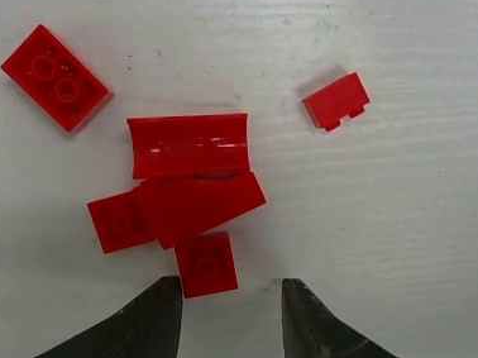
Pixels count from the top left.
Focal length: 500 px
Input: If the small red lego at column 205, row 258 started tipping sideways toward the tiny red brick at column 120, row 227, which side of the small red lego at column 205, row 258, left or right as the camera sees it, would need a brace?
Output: left
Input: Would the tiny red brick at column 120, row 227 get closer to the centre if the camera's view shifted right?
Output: no
